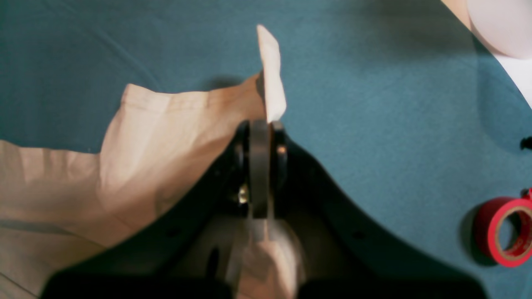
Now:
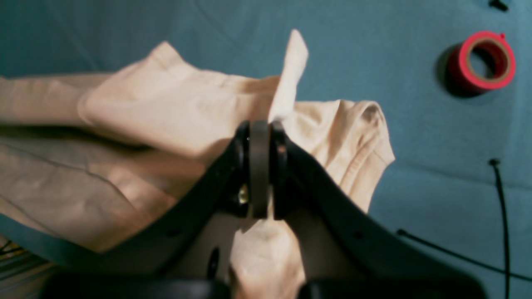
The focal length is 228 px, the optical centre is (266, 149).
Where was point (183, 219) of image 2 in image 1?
on the gripper
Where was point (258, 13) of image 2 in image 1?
hidden
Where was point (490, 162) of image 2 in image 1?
out of view
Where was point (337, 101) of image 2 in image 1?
hidden
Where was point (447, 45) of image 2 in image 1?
[476, 203]
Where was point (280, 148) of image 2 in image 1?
on the gripper
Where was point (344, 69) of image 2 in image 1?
hidden
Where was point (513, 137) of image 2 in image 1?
out of view
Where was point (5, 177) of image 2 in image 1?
out of view
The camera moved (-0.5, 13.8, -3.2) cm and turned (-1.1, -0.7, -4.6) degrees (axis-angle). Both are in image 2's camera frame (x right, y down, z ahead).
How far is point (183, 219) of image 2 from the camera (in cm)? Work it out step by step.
In image 1: it moves with the camera, so can't triangulate
Estimated depth ≈ 6.2 cm
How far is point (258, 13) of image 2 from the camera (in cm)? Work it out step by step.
In image 1: hidden, so can't triangulate
Estimated depth ≈ 21.1 cm
